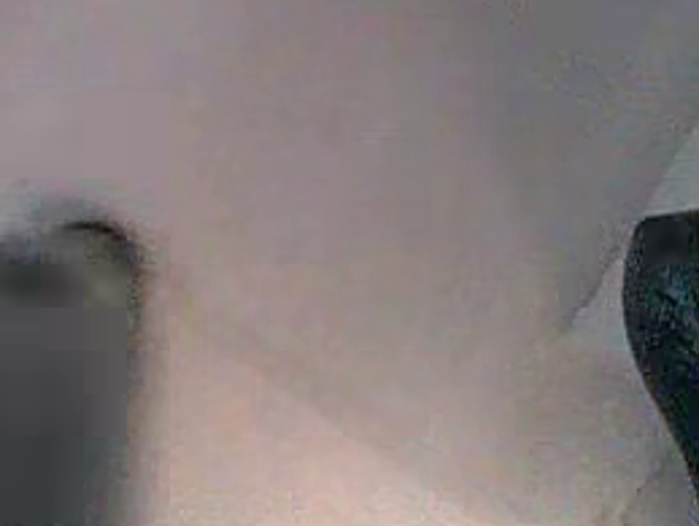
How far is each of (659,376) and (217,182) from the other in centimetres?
55.5

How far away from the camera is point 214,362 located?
0.654 meters

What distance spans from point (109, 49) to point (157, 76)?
0.033 meters

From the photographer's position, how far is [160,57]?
633mm

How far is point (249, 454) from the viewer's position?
66.2 centimetres

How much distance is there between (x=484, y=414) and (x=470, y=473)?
3.6cm

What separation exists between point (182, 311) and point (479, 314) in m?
0.177

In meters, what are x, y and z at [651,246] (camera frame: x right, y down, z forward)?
(0.027, -0.002, 0.104)

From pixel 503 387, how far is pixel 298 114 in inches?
8.00

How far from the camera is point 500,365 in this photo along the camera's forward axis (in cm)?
68.7

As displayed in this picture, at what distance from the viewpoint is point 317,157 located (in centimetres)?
65.6

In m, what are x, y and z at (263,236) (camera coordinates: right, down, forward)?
(-0.052, -0.016, 0.653)

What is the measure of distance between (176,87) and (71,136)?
2.71 inches

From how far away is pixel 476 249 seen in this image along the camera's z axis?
67.8cm

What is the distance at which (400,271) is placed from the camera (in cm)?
67.1

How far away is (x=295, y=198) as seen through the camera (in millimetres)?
655

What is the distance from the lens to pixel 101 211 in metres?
0.634

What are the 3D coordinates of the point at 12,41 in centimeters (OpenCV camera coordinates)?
(-19.8, -12.9, 61.7)
